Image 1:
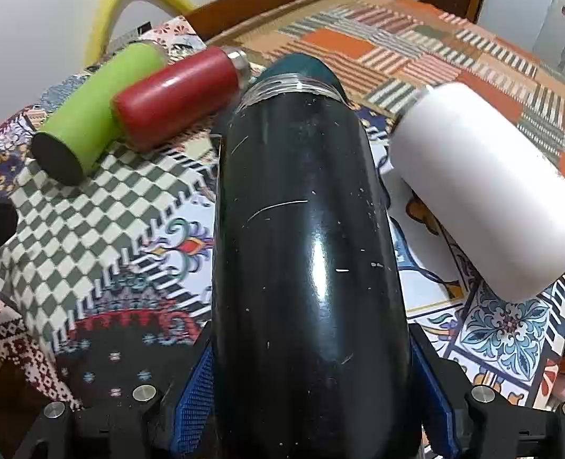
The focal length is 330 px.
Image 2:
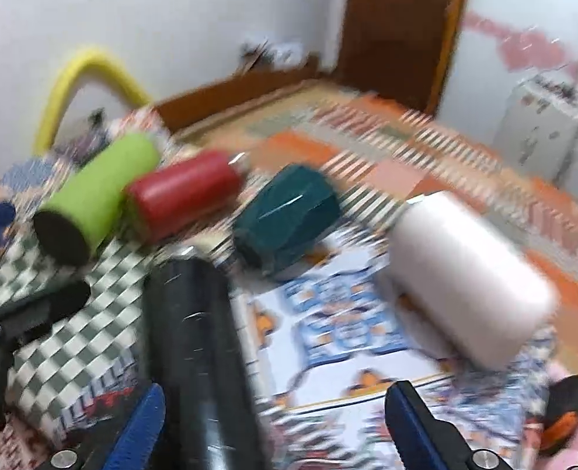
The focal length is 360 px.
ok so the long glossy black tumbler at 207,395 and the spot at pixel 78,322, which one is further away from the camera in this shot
the spot at pixel 78,322
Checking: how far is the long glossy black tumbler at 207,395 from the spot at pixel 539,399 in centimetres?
26.5 cm
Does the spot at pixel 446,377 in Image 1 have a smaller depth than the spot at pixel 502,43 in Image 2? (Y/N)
Y
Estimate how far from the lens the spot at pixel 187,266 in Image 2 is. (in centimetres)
21.0 cm
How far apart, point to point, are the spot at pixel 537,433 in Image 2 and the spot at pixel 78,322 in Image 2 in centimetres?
37.0 cm
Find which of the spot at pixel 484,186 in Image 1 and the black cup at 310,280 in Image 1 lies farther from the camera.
the spot at pixel 484,186 in Image 1
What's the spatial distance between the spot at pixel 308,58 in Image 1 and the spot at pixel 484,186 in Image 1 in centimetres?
15.0 cm
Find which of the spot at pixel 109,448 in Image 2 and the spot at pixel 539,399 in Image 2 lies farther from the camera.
the spot at pixel 539,399 in Image 2
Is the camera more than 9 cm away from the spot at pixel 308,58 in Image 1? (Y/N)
Y
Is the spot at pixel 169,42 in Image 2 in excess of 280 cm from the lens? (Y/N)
N
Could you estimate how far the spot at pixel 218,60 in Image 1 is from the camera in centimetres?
25.7 cm
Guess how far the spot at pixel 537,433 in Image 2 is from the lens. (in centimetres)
20.0 cm
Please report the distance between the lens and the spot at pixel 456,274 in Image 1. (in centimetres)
19.4 cm
